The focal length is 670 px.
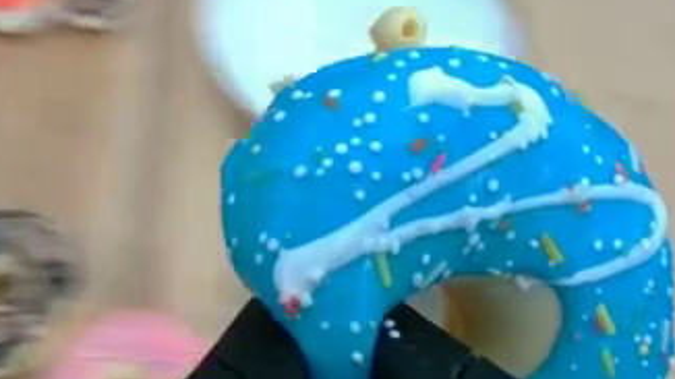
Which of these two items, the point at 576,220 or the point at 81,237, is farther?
the point at 81,237

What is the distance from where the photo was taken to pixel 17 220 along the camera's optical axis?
1.104ft

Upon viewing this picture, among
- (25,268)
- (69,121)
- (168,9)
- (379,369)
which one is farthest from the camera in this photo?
(168,9)

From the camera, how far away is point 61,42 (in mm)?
396

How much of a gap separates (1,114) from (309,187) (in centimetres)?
33.9

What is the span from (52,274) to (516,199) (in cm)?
29.0

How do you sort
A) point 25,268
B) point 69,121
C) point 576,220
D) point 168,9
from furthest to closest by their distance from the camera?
point 168,9 → point 69,121 → point 25,268 → point 576,220

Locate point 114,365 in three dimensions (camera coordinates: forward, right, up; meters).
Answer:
(0.288, -0.099, -0.078)

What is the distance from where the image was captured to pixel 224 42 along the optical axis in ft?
1.30

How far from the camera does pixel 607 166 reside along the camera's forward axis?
99mm

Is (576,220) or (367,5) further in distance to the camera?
(367,5)

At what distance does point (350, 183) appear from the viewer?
8.6cm

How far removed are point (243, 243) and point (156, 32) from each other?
35.9 cm

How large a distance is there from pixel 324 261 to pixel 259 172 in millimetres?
15

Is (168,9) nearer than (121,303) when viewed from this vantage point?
No

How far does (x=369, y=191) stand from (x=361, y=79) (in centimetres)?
1.7

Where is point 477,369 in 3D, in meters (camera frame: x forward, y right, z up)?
(0.072, 0.014, -0.019)

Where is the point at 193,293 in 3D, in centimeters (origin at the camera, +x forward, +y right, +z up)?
(34.0, -7.5, -5.3)

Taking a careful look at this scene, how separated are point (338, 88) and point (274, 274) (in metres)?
0.03

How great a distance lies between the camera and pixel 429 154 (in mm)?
89

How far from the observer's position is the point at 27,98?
1.222 feet

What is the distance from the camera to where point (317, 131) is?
0.09 m

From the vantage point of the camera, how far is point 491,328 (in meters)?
0.11
